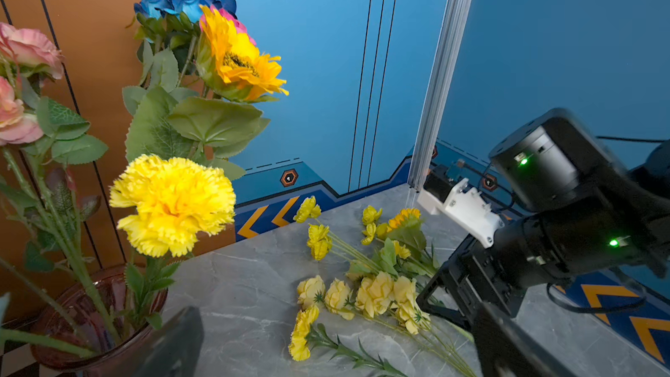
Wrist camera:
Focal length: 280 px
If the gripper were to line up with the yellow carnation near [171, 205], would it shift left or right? Left.
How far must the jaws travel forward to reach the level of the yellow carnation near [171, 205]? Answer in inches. Around 3.1 in.
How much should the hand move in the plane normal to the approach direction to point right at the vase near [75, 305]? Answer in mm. 248 mm left and 147 mm down.
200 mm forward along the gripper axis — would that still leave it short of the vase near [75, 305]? No.
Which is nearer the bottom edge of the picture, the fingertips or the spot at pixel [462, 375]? The spot at pixel [462, 375].
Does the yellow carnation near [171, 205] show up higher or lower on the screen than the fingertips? Higher.
